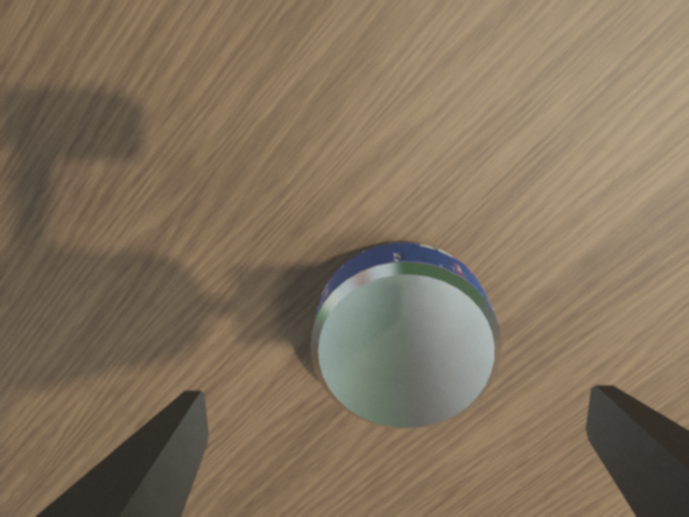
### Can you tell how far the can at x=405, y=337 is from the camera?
Approx. 219 millimeters

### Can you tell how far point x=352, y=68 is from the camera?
Approx. 216 millimeters

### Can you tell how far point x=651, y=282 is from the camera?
Approx. 239 millimeters

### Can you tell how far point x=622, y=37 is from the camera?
Approx. 204 millimeters

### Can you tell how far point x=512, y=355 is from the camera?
Approx. 257 millimeters

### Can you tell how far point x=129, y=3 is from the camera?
Approx. 213 millimeters

